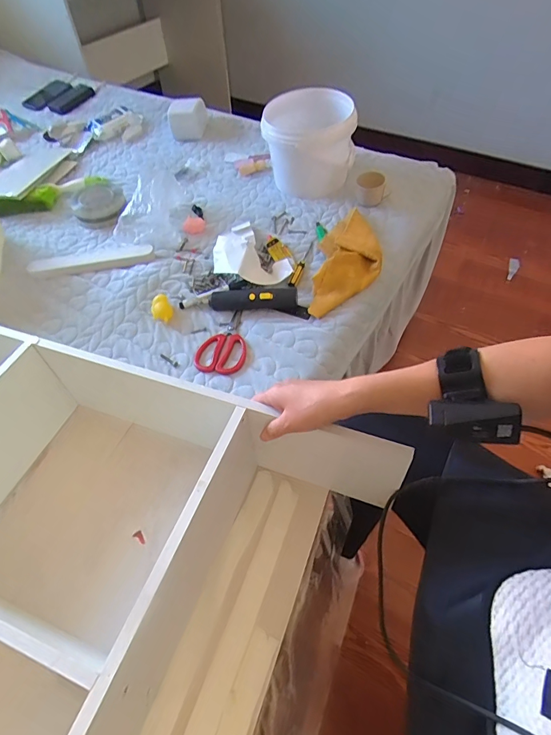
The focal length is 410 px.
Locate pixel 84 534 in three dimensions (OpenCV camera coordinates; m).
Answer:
(-0.244, 0.214, 0.530)

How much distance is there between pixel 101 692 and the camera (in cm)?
31.2

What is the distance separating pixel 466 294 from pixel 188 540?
47.22 inches

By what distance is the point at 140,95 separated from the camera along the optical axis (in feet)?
4.176

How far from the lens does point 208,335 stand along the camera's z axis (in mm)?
741

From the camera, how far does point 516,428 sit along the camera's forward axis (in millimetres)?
327

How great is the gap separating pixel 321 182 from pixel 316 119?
179 millimetres

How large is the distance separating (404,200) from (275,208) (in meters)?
0.281

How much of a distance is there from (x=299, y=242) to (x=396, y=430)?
0.530 metres

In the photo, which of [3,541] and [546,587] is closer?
[546,587]

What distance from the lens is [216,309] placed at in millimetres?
764

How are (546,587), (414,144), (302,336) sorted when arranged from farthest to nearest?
(414,144) > (302,336) > (546,587)

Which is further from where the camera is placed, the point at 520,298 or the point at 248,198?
the point at 520,298

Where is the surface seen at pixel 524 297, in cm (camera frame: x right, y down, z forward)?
(81.2, -22.8, 134.7)

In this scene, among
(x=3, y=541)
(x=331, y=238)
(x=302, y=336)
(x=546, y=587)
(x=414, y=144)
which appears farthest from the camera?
(x=414, y=144)

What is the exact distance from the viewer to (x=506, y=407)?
13.03 inches

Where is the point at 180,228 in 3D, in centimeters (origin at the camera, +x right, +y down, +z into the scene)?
(-20.6, -30.1, 89.9)

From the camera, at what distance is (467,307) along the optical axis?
1.311 m

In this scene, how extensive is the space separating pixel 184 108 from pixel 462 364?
1.065 m

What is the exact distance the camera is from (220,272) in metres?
0.784

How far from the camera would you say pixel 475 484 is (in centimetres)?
44.3

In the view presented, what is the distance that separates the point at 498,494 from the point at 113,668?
389 mm

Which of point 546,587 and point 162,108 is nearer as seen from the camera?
point 546,587
